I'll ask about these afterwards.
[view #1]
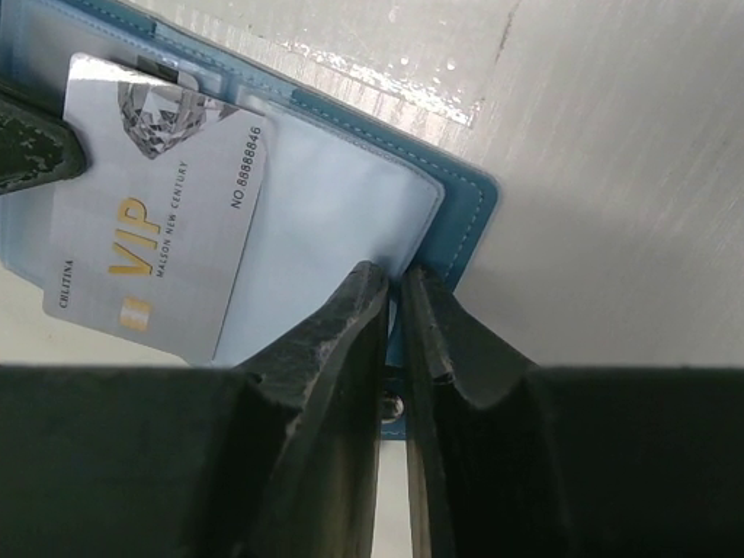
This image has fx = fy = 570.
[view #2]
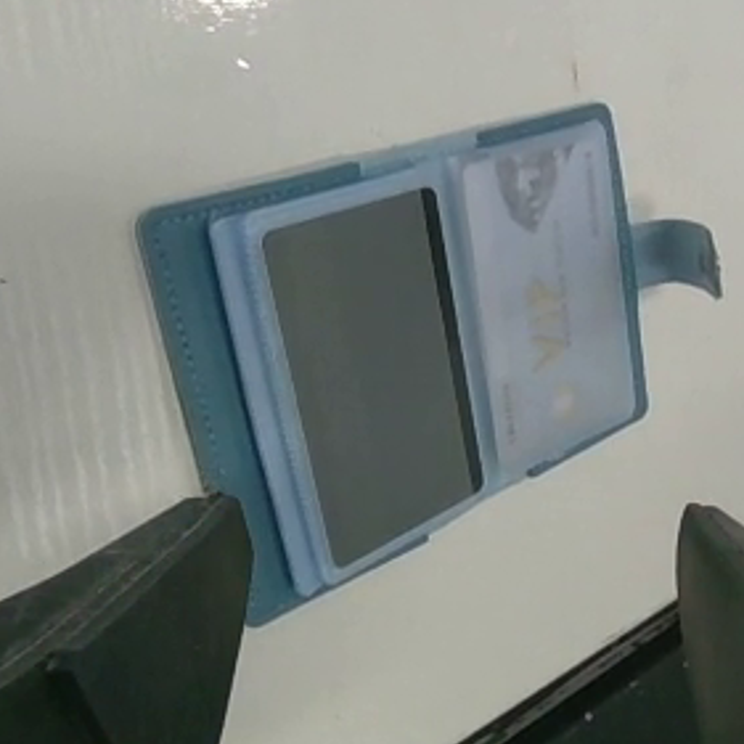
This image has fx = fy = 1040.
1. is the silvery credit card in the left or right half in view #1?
Left.
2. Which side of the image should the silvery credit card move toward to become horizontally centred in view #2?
Left.
